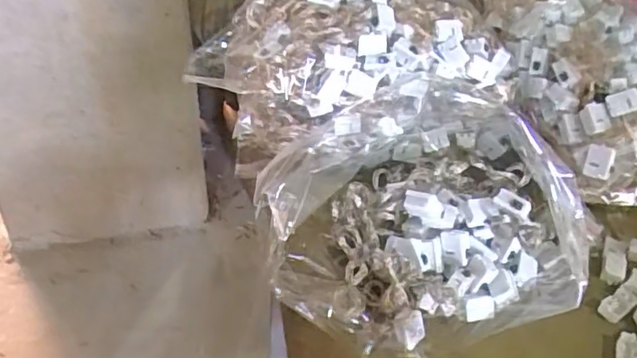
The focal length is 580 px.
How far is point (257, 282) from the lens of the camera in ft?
4.399

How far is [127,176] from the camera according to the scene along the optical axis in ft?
4.003

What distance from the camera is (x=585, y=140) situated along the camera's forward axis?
480 mm

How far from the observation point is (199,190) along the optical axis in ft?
4.359

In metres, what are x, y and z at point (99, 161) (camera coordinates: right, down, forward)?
(-0.437, -0.035, 1.169)

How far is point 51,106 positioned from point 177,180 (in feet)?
1.047

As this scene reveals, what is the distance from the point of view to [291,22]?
0.491 metres

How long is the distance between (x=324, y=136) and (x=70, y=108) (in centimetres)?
71.0

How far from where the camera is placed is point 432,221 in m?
0.451

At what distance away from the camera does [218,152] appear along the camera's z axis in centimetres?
159.7

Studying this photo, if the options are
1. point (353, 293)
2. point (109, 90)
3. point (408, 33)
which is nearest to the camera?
point (353, 293)

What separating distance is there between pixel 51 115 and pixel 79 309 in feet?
1.374

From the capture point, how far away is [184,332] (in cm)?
124.9

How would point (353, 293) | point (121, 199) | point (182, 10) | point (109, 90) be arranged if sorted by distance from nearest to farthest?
point (353, 293) < point (182, 10) < point (109, 90) < point (121, 199)

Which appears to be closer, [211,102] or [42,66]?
[42,66]

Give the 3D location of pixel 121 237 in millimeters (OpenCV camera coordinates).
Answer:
(-442, 130, 1324)

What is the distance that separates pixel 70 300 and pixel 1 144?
1.156 feet

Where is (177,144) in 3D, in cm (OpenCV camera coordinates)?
(-29.0, -7.1, 120.3)

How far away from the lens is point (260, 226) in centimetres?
141.4

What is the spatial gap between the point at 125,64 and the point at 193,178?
1.106 feet

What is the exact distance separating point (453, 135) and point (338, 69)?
139 millimetres

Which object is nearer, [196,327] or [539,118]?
[539,118]
